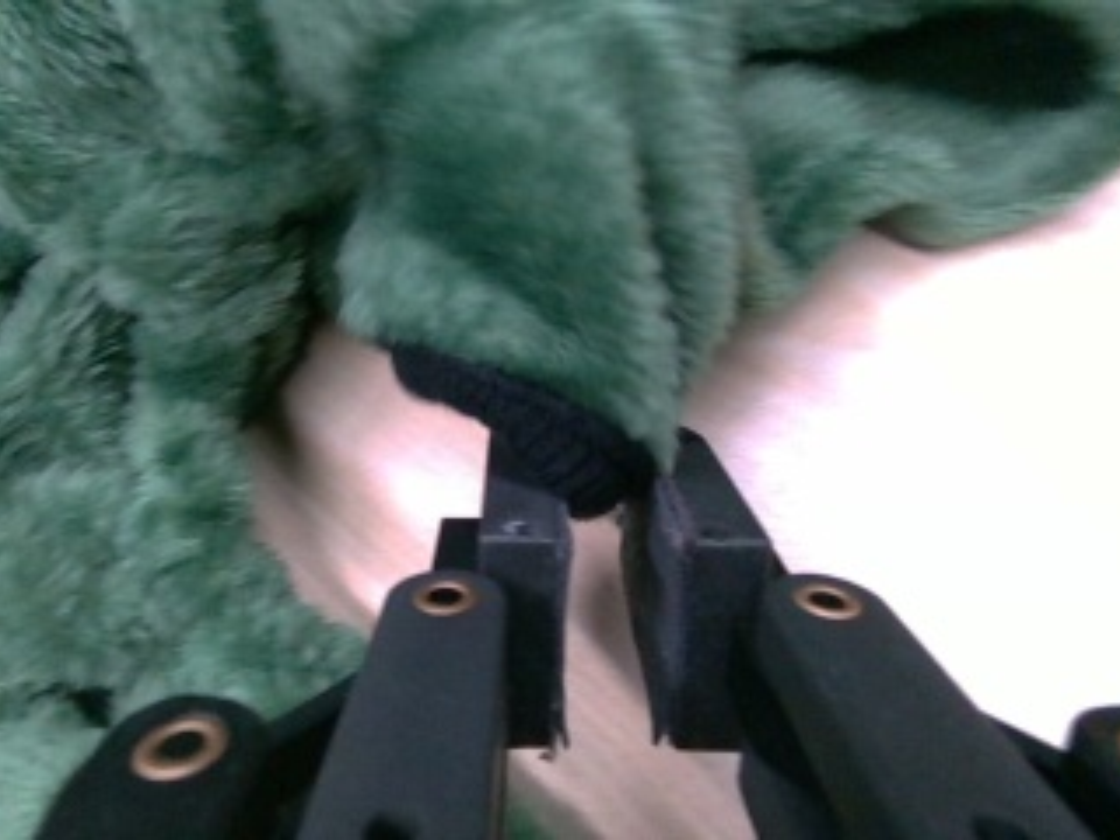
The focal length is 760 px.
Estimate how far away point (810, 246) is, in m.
0.12
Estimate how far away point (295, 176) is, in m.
0.09
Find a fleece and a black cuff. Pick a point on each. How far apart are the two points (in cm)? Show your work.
Fleece: at (523, 183), depth ≈ 7.9 cm
Black cuff: at (579, 456), depth ≈ 8.3 cm
Offset in the image plane ≈ 2.9 cm
Depth offset = 8.3 − 7.9 = 0.4 cm
Straight-line distance = √(offset in the image plane² + depth offset²) = √(2.9² + 0.4²) = 2.9 cm
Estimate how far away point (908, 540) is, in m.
0.12
